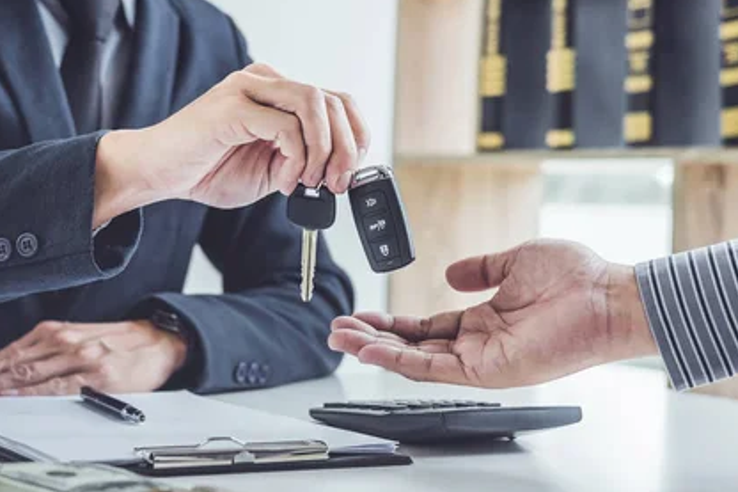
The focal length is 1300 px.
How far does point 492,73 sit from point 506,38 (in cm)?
7

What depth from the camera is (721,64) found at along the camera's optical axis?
80.2 inches

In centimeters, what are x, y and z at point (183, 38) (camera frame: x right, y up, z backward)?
(-29, 33, -205)

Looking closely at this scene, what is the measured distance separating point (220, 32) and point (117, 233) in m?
0.88

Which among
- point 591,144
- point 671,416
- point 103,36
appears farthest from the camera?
point 591,144

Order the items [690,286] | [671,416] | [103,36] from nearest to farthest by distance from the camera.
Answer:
[690,286]
[671,416]
[103,36]

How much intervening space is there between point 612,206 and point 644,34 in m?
0.71

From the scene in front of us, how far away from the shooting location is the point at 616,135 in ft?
7.44

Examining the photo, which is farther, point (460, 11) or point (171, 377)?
point (460, 11)

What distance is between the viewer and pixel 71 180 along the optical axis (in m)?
1.24

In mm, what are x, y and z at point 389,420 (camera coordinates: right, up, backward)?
(18, -151, -1131)

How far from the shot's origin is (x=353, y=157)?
1221 mm

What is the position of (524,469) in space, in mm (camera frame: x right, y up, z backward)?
(128, -184, -1079)

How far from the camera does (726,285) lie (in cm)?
118

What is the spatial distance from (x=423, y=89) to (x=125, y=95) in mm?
801

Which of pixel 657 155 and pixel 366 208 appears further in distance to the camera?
pixel 657 155

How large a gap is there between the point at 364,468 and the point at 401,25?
1603mm

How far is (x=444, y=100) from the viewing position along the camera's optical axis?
8.52 ft

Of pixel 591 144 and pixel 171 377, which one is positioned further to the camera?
pixel 591 144

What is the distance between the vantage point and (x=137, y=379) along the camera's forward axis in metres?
1.48

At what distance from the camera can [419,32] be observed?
2550 mm

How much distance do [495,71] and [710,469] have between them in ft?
4.46

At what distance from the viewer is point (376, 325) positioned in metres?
1.33
